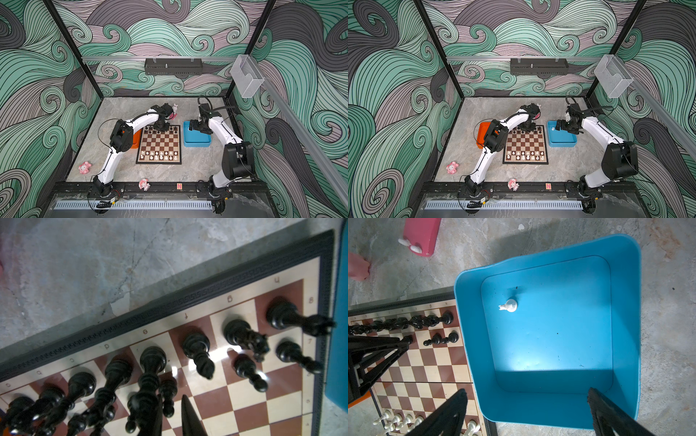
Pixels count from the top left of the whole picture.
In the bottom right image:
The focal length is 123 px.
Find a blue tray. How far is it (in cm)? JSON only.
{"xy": [626, 312], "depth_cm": 12.7}
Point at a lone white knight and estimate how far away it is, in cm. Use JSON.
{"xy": [509, 305], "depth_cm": 16.2}
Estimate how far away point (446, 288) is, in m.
0.21
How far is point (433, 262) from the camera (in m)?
0.20
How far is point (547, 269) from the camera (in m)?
0.17
